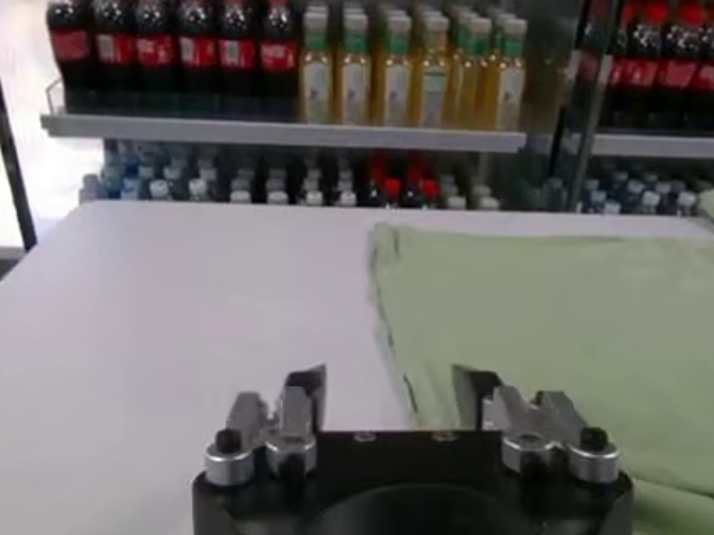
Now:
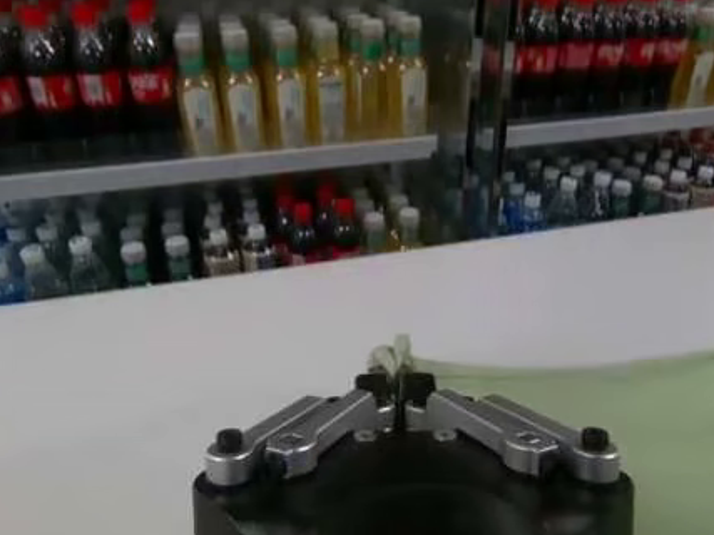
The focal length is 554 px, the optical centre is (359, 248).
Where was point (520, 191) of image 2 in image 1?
[601, 199]
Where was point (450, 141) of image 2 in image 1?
[538, 141]
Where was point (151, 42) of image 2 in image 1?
[284, 18]
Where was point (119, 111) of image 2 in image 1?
[249, 74]
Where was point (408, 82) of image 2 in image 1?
[507, 80]
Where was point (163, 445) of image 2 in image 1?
[272, 300]
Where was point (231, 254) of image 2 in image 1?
hidden
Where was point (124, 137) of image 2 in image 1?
[249, 98]
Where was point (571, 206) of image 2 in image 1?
hidden
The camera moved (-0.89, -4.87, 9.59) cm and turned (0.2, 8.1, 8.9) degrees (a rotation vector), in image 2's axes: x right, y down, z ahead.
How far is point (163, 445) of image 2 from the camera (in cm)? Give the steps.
Match in image 1: (272, 300)
Lens distortion: small
Without the rotation = (272, 300) rotated by (-0.2, -8.1, -8.9) degrees = (199, 323)
Shift in y = 323 - 445 = -122 px
Pixels from centre = 323 - 248 = 75 px
Depth = (focal length * move down - pixels from centre * move ahead) / shift = (554 * (-4.87) - 75 * 9.59) / (-122) = (-2697.98 - 719.25) / (-122) = -3417.23 / (-122) = 28.0 cm
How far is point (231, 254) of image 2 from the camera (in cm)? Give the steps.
Match in image 1: hidden, so can't triangulate
Depth ≈ 96.2 cm
